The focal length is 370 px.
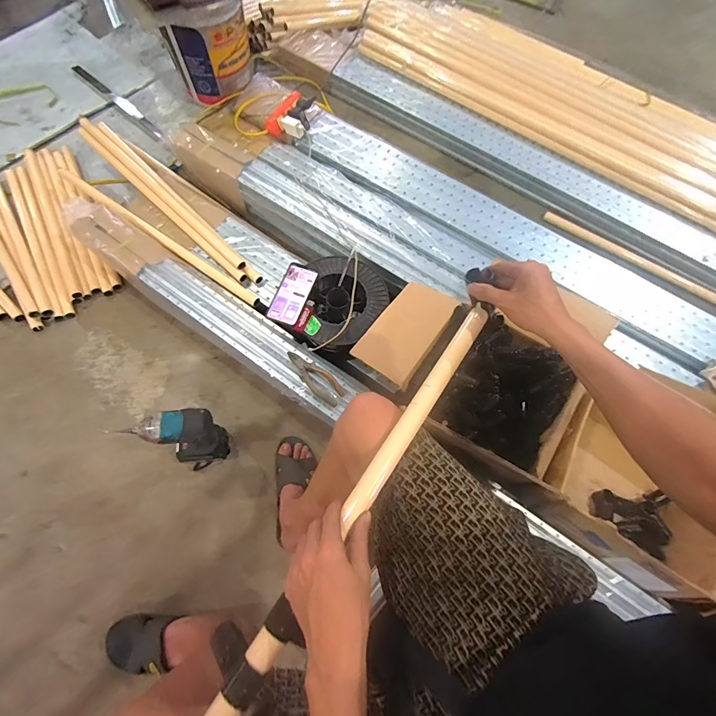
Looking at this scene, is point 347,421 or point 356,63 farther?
point 356,63

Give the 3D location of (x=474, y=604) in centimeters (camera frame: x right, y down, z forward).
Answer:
(13.1, 27.8, 41.7)

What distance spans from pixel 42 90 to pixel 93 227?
829mm

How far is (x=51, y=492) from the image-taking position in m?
0.85

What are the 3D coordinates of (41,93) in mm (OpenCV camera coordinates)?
(-1090, -911, 1274)

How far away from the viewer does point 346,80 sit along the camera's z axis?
4.307ft

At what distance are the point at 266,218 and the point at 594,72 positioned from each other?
1427 mm

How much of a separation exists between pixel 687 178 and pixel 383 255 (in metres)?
1.07

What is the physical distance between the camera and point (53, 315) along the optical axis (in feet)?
3.28

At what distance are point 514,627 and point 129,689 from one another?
0.79m

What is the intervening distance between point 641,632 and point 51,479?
110.6 cm

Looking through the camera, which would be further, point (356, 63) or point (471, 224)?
point (356, 63)

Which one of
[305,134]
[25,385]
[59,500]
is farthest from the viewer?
[305,134]

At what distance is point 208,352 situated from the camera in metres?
1.02

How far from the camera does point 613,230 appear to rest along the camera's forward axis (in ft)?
3.90

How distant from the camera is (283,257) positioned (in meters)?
1.04

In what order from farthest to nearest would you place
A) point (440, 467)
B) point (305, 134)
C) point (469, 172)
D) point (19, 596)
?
point (469, 172)
point (305, 134)
point (19, 596)
point (440, 467)

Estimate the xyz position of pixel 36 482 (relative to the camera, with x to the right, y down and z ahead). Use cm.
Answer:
(-75.0, 29.0, 86.3)

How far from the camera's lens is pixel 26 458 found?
887mm

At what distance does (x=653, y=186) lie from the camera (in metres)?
1.19

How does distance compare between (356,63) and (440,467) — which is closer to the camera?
(440,467)

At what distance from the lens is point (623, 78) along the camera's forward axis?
1448mm

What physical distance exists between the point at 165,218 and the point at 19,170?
0.56 metres
